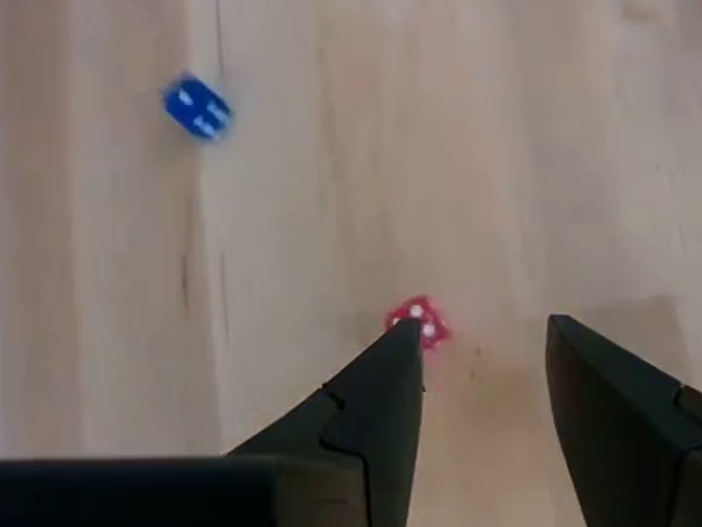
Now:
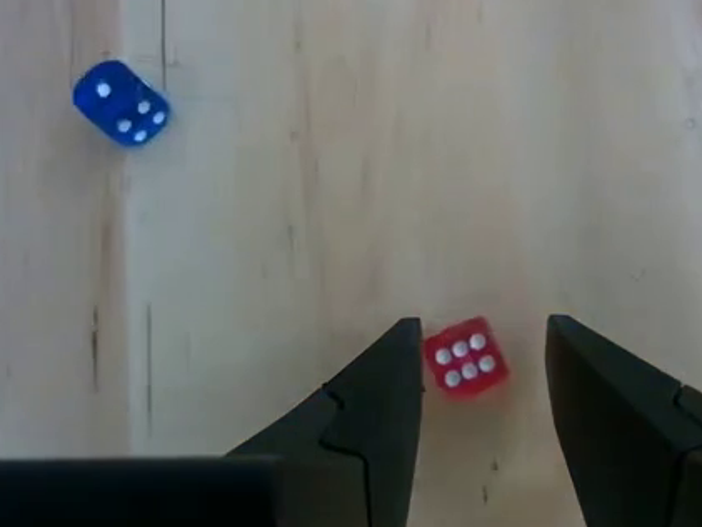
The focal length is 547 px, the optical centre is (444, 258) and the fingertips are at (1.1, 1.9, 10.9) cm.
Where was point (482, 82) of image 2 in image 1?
[460, 76]
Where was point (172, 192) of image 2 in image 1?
[235, 171]
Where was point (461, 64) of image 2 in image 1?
[443, 62]
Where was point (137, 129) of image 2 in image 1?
[207, 124]
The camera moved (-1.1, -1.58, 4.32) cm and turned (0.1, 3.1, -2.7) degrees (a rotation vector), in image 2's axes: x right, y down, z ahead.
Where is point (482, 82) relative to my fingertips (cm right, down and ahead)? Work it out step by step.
Same point in image 1: (460, 76)
Lens distortion: small
Corrected for the turn = (460, 76) rotated by (-0.1, -3.1, 2.7) degrees = (439, 77)
Disparity in x = 439 - 482 = -43 px
Pixels from centre = 439 - 444 = -5 px
Depth = (focal length * move right - pixels from centre * move ahead) / disparity = (547 * (-1.1) - (-5) * 4.32) / (-43) = (-601.7 - (-21.6)) / (-43) = -580.1 / (-43) = 13.5 cm
Right of the camera = (x - centre x) * depth / focal length = (482 - 444) * 13.5 / 547 = 0.9 cm
Down from the camera = (y - centre y) * depth / focal length = (82 - 258) * 13.5 / 547 = -4.3 cm
Offset = (right, down, depth) - fingertips = (0.9, -4.3, 13.5) - (1.1, 1.9, 10.9) = (-0.2, -6.2, 2.6) cm
If I closed now, would that point be between the fingertips? no
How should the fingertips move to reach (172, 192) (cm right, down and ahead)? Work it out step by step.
Same point in image 1: (235, 171)
Lens distortion: small
Corrected for the turn = (235, 171) rotated by (-0.1, -3.1, 2.7) degrees = (205, 159)
Disparity in x = 205 - 172 = 33 px
Pixels from centre = 205 - 444 = -239 px
Depth = (focal length * move right - pixels from centre * move ahead) / disparity = (547 * (-1.1) - (-239) * 4.32) / 33 = (-601.7 - (-1032.48)) / 33 = 430.78 / 33 = 13.1 cm
Right of the camera = (x - centre x) * depth / focal length = (172 - 444) * 13.1 / 547 = -6.5 cm
Down from the camera = (y - centre y) * depth / focal length = (192 - 258) * 13.1 / 547 = -1.6 cm
Offset = (right, down, depth) - fingertips = (-6.5, -1.6, 13.1) - (1.1, 1.9, 10.9) = (-7.6, -3.5, 2.2) cm
If I closed now, would that point be between the fingertips? no
